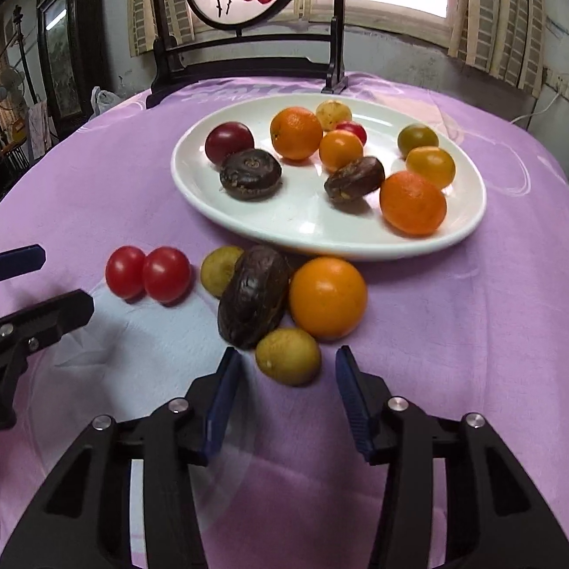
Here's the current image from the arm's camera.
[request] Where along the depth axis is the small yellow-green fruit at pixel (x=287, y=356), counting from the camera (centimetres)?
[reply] 10.4 cm.
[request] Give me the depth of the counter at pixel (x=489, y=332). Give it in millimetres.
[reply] 122 mm.
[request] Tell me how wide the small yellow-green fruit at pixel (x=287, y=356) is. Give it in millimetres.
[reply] 27 mm.
